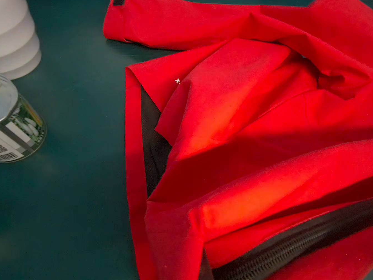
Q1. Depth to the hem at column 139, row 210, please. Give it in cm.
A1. 21.3cm

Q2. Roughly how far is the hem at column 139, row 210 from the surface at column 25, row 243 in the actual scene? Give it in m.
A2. 0.119m

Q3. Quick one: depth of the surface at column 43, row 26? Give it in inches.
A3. 13.0in

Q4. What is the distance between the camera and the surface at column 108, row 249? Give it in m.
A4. 0.202m

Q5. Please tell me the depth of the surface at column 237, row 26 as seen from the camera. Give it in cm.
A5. 30.5cm

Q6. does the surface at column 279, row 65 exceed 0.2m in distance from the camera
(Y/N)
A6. Y

